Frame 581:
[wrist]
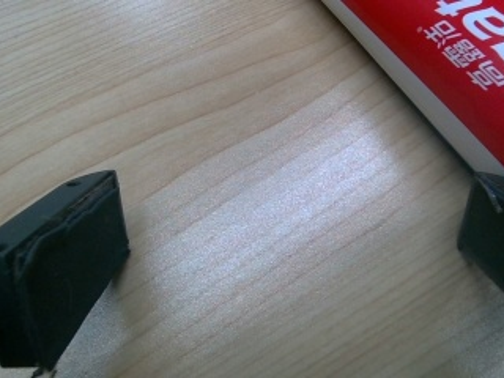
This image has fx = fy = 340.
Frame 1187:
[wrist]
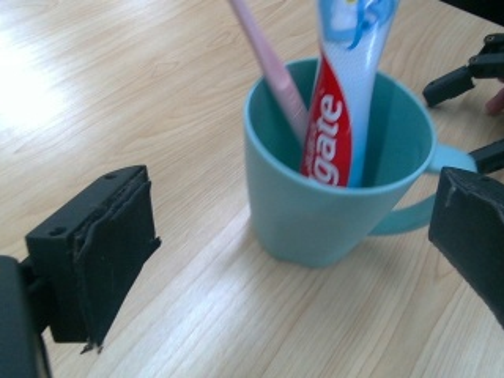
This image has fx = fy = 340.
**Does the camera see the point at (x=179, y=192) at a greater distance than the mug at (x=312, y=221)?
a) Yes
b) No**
a

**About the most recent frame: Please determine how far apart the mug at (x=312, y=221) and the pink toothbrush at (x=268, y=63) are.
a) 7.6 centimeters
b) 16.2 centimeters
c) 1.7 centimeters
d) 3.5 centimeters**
a

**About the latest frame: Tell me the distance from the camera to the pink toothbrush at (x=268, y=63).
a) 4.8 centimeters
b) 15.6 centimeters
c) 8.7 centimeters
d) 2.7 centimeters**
b

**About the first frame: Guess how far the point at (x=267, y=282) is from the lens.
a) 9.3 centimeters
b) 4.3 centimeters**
a

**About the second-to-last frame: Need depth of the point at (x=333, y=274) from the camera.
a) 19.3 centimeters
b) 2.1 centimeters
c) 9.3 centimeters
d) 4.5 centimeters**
c

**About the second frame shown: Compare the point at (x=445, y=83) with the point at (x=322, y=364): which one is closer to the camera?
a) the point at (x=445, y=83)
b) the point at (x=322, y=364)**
b

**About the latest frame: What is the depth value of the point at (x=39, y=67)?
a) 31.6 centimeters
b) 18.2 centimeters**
a

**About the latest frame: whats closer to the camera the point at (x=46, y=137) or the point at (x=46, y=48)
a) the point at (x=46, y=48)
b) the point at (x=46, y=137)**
b

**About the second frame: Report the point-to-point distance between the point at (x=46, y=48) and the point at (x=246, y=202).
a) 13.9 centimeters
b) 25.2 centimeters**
b

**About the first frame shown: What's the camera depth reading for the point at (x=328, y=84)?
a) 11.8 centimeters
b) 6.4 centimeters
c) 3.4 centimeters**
a

